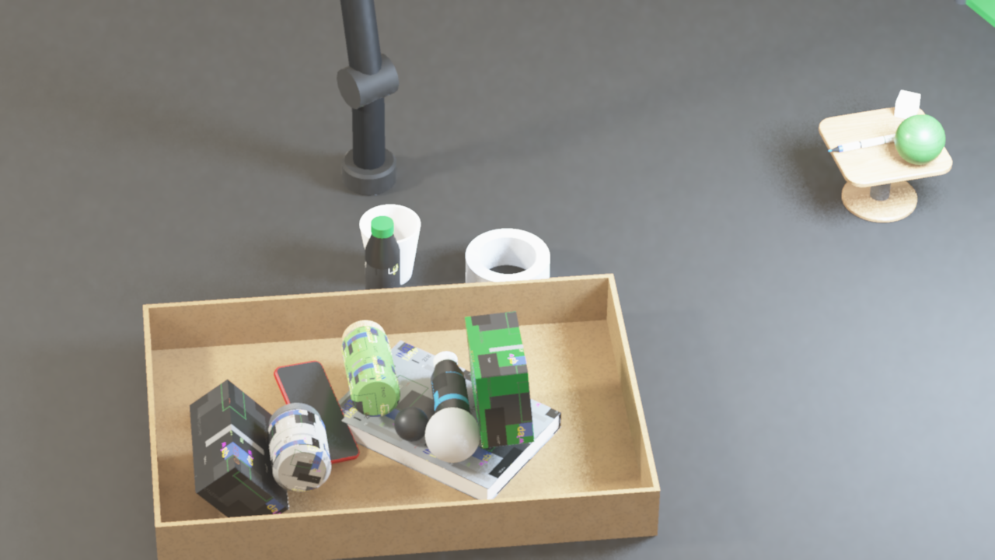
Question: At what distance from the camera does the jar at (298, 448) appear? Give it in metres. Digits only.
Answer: 4.04

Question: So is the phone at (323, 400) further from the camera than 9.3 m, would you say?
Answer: no

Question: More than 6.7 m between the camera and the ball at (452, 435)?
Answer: no

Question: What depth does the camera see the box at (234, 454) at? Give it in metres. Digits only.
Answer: 4.03

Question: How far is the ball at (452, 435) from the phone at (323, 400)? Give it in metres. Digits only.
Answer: 0.20

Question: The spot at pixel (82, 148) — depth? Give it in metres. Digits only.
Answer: 4.66

